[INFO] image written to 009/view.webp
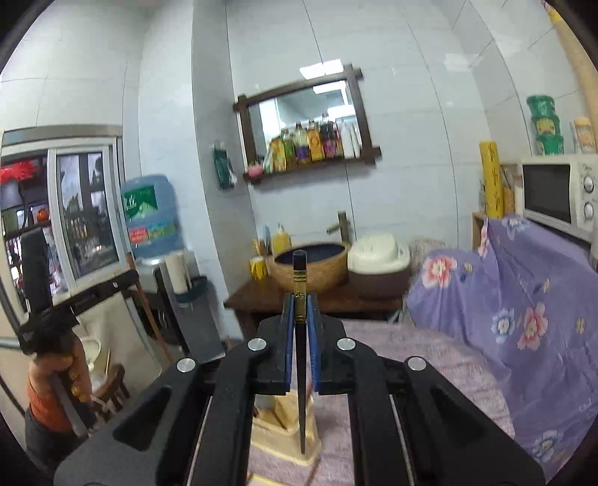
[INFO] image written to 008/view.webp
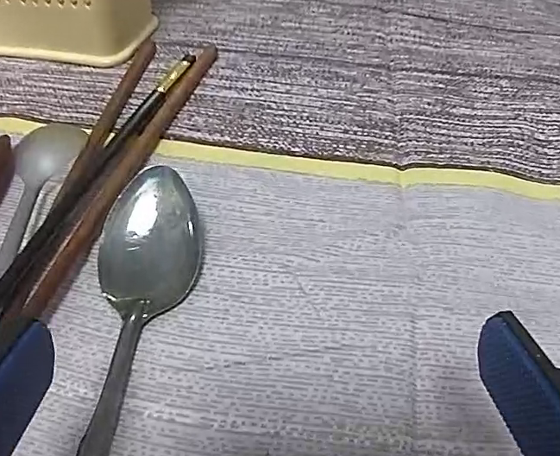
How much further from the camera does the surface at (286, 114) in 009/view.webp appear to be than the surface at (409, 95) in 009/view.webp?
My estimate is 237 mm.
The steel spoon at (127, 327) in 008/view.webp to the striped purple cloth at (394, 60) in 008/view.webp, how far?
I get 214 mm.
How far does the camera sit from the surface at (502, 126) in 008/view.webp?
Close to 247 mm.
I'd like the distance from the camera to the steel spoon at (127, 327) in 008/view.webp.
Around 163 mm.
